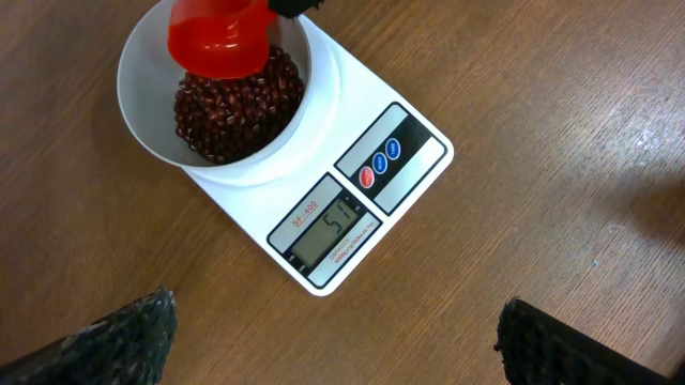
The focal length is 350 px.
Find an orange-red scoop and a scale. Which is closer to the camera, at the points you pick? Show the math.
Orange-red scoop: at (217, 27), depth ≈ 18.4 cm
Scale: at (319, 214), depth ≈ 25.4 cm
Depths: 18.4 < 25.4
Closer: orange-red scoop
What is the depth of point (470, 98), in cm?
27.9
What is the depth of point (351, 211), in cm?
25.5
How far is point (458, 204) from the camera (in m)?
0.267
